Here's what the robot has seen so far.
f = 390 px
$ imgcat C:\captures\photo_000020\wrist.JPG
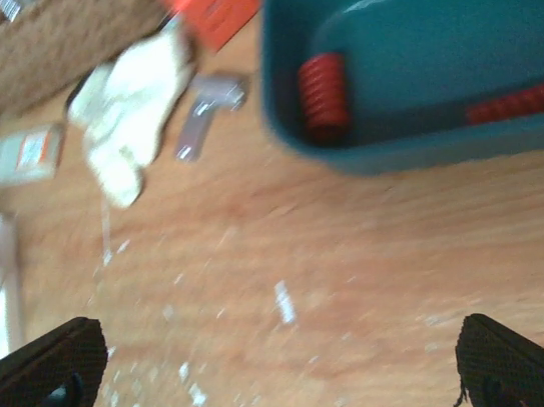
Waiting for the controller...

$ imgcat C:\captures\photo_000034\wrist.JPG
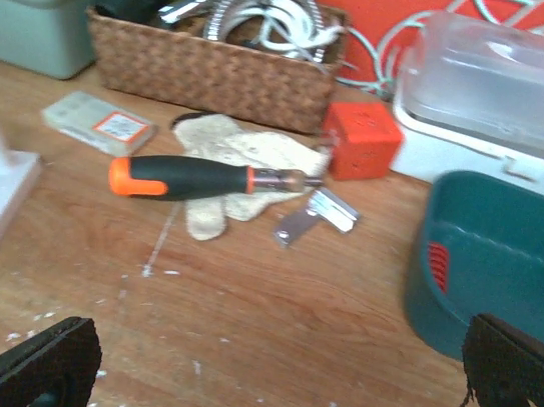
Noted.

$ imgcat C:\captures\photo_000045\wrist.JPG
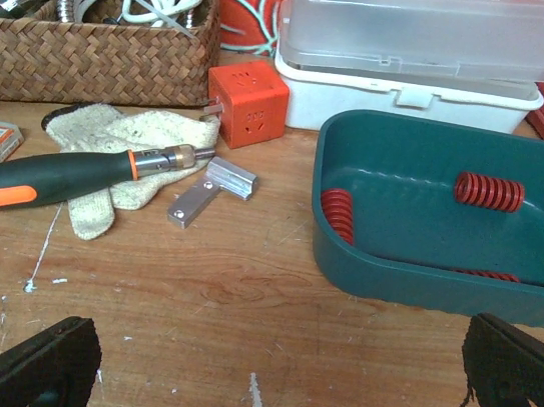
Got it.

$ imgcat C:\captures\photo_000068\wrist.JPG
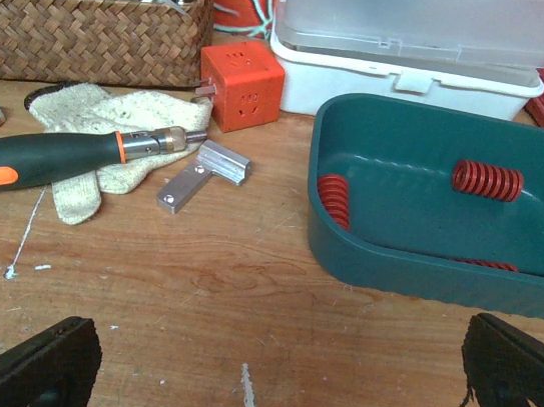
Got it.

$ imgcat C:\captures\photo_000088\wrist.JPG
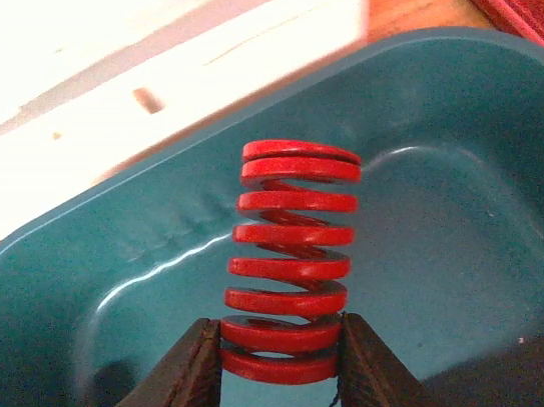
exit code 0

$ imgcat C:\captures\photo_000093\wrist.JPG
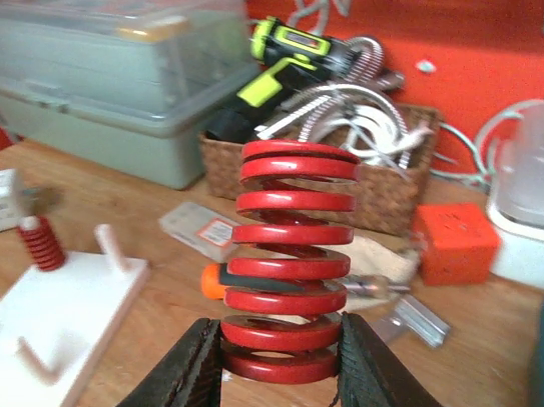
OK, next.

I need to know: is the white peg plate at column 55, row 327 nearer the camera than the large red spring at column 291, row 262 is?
nope

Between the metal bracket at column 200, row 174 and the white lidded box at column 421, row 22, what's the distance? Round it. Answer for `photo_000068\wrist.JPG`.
approximately 23cm

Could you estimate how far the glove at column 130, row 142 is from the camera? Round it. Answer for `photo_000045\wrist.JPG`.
approximately 36cm

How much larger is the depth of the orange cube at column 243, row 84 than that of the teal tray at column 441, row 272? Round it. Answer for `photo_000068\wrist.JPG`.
approximately 10cm

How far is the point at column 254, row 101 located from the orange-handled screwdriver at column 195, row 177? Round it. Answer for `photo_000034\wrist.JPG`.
approximately 13cm

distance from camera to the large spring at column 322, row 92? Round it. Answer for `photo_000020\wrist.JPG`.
approximately 26cm

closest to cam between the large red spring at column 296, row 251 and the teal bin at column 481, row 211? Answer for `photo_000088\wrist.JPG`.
the large red spring

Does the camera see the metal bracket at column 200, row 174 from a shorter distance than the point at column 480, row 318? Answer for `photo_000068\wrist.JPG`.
nope

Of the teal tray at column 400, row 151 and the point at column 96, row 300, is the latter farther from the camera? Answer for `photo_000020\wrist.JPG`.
yep

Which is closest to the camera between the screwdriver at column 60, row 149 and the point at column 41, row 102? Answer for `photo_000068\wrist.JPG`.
the screwdriver at column 60, row 149

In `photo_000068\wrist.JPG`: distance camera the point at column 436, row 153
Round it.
approximately 36cm

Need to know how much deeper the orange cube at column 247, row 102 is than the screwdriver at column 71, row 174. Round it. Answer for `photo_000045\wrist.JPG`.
approximately 5cm

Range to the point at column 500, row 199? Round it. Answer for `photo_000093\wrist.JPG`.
approximately 35cm

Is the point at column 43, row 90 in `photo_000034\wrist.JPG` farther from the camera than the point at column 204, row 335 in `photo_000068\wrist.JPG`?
yep

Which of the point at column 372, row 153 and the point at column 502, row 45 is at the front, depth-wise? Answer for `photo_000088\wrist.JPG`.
the point at column 502, row 45

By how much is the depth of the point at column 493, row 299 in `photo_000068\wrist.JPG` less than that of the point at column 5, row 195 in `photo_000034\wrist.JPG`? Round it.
5cm

